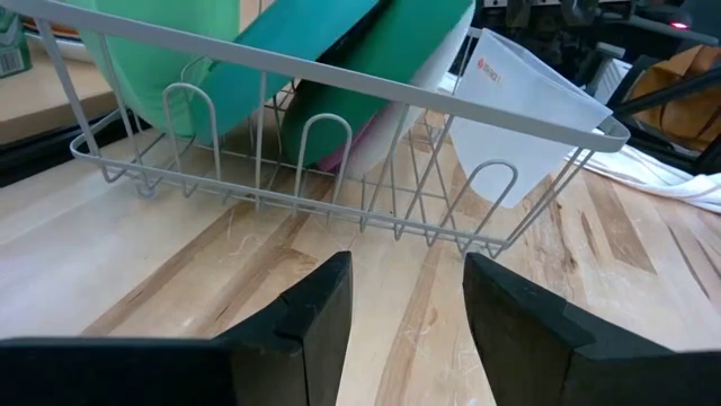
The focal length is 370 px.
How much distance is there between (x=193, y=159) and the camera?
1.147ft

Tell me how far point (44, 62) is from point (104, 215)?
327 mm

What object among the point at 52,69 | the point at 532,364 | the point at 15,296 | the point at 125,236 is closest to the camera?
the point at 532,364

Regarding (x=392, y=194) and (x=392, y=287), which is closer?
(x=392, y=287)

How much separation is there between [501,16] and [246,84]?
0.420m

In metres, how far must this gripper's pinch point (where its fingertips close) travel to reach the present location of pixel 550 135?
0.146

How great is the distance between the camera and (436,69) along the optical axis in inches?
9.52

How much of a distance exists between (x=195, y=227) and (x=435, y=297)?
19.4cm

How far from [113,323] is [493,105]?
13.00 inches

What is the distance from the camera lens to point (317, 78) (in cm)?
19.6

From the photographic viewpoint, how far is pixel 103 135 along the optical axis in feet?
1.124

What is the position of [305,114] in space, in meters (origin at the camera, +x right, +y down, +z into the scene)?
(-0.048, -0.076, 0.304)

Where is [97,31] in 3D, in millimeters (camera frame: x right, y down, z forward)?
(-142, -93, 192)

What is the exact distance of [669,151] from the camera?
0.666 meters

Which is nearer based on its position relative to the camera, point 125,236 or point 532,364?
point 532,364

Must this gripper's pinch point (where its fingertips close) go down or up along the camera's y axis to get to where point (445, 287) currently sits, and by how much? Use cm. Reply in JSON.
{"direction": "down", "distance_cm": 4.6}

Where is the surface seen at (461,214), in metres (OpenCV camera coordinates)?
(0.102, 0.009, 0.381)

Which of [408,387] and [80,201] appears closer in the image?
[408,387]

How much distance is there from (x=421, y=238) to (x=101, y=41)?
27.0cm

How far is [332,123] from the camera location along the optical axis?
27.4 cm

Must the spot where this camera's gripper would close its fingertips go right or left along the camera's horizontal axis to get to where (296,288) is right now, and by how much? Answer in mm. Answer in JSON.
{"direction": "left", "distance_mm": 25}

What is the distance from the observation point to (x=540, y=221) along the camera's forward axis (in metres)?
0.408

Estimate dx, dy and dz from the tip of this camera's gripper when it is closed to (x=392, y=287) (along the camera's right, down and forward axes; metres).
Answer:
(0.012, 0.043, 0.171)

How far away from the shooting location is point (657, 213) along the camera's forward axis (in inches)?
19.56

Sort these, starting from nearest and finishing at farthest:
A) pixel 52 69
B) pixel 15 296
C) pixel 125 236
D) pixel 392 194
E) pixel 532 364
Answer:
pixel 532 364 → pixel 15 296 → pixel 125 236 → pixel 392 194 → pixel 52 69

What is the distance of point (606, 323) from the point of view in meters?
0.063

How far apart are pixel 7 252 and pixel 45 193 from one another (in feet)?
0.201
